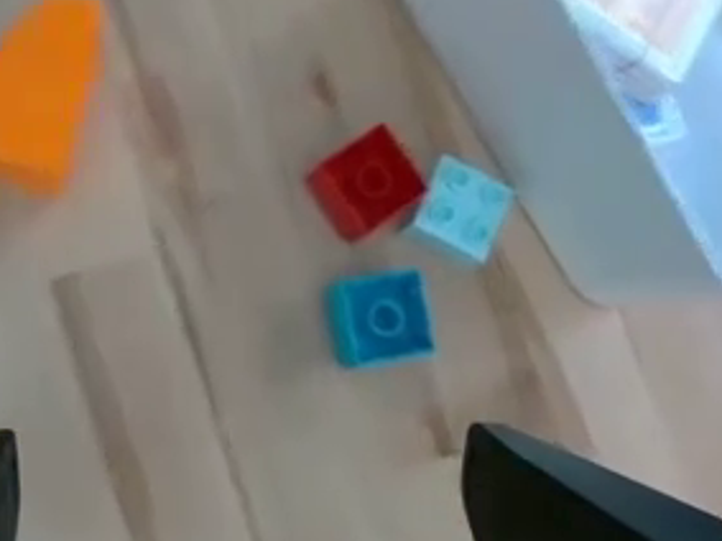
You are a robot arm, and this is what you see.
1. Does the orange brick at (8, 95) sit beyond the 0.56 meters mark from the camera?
No.
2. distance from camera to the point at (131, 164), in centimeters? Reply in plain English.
Looking through the camera, the point at (131, 164) is about 30.8 centimeters away.
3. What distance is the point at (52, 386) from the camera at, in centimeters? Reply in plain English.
The estimated depth of the point at (52, 386) from the camera is 28.3 centimeters.
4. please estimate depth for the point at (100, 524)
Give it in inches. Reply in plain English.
From where the picture was taken, the point at (100, 524) is about 11.1 inches away.
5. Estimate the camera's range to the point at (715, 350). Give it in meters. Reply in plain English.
From the viewpoint of this photo, the point at (715, 350) is 0.386 meters away.
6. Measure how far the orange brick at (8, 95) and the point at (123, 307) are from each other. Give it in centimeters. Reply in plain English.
The vector from the orange brick at (8, 95) to the point at (123, 307) has a length of 8.5 centimeters.
